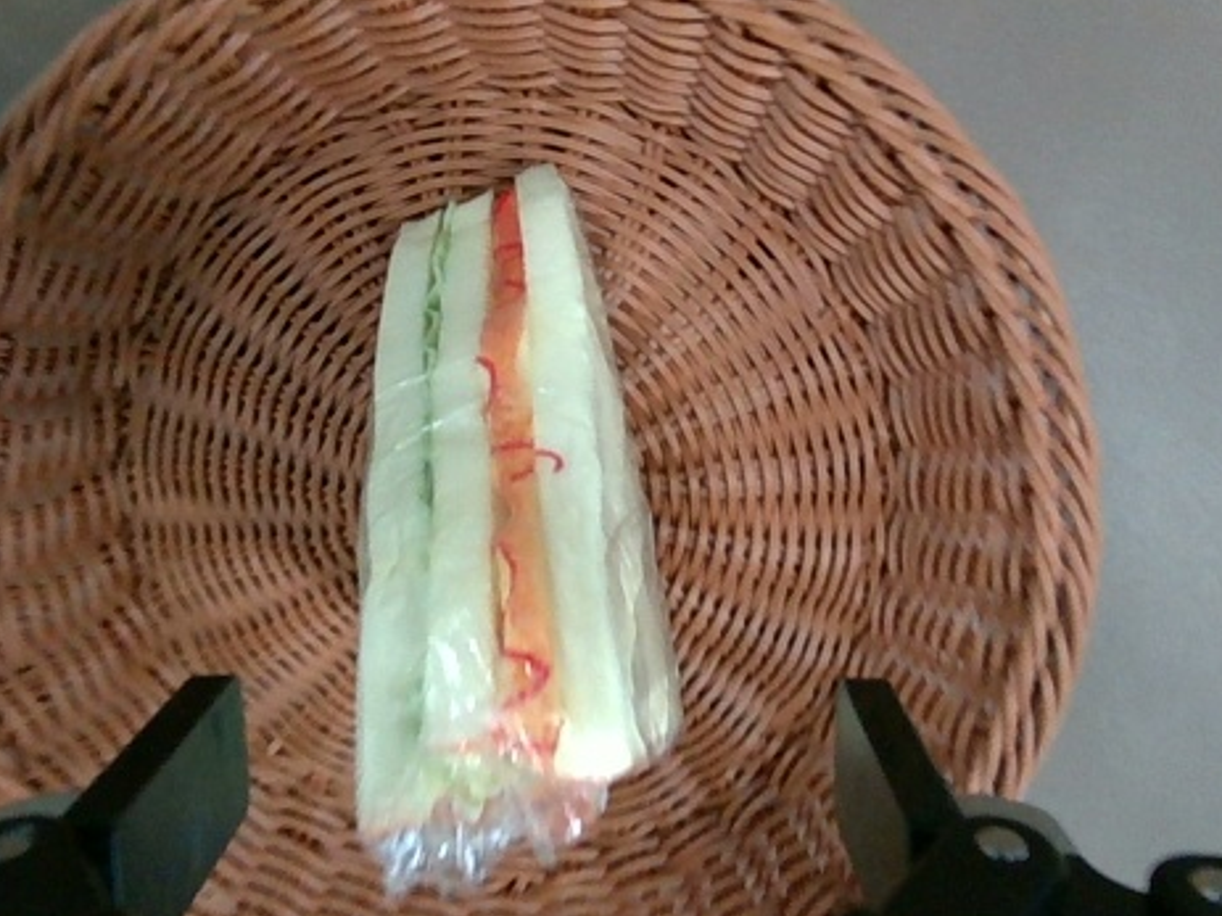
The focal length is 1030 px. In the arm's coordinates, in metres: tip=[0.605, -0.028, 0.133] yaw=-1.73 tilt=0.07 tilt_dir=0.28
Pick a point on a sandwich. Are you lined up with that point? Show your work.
Sandwich: at (502, 529)
Where the gripper would land: (554, 674)
Gap right in the image ≈ -0.010 m
Gap up in the image ≈ 0.021 m
Image right, in the arm's axes = (cos(yaw), sin(yaw)) = (cos(-1.73), sin(-1.73)) = (-0.159, -0.987)
Image up, in the arm's axes = (-sin(yaw), cos(yaw)) = (0.987, -0.159)
Move = gap right * image right + gap up * image up = -0.010 * (-0.159, -0.987) + 0.021 * (0.987, -0.159) = (0.022, 0.007) m
Target = tip + move = (0.605, -0.028) + (0.022, 0.007) = (0.627, -0.021) m
Length of the move = sqrt(0.022^2 + 0.007^2) = 0.023 m
Lined up (within 0.02 m)? 0.023 >= 0.02, so no
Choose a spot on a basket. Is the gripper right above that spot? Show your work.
Basket: at (885, 246)
Where the gripper would land: (554, 674)
Gap right in the image ≈ 0.075 m
Gap up in the image ≈ 0.073 m
Image right, in the arm's axes = (cos(yaw), sin(yaw)) = (cos(-1.73), sin(-1.73)) = (-0.159, -0.987)
Image up, in the arm's axes = (-sin(yaw), cos(yaw)) = (0.987, -0.159)
Move = gap right * image right + gap up * image up = 0.075 * (-0.159, -0.987) + 0.073 * (0.987, -0.159) = (0.060, -0.086) m
Target = tip + move = (0.605, -0.028) + (0.060, -0.086) = (0.665, -0.114) m
Length of the move = sqrt(0.060^2 + (-0.086)^2) = 0.105 m
Lined up (within 0.02 m)? 0.105 >= 0.02, so no
